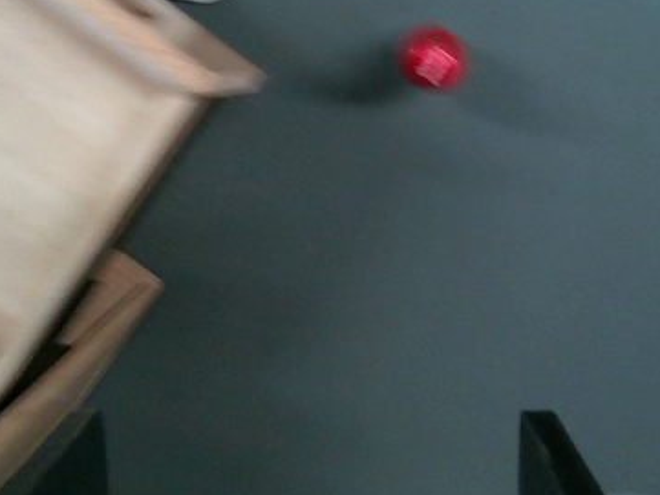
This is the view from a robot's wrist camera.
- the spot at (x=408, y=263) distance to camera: 71.6 centimetres
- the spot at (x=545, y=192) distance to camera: 68.2 centimetres
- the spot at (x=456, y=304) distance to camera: 72.5 centimetres
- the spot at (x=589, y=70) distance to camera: 64.1 centimetres
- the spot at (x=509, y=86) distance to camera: 65.2 centimetres
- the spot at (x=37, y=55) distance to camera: 40.3 centimetres
